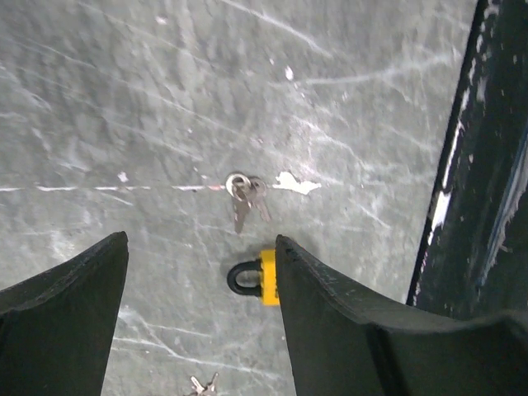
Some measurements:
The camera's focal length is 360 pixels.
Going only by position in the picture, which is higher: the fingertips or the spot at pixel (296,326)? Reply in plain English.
The fingertips are higher in the picture.
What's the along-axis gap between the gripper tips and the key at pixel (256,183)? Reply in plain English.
Approximately 4.1 inches.
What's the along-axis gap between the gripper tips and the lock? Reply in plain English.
Approximately 1.8 inches.
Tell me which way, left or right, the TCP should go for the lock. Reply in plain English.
right
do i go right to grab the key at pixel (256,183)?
Yes
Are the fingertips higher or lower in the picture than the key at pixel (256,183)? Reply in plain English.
In the picture, the fingertips appear lower than the key at pixel (256,183).
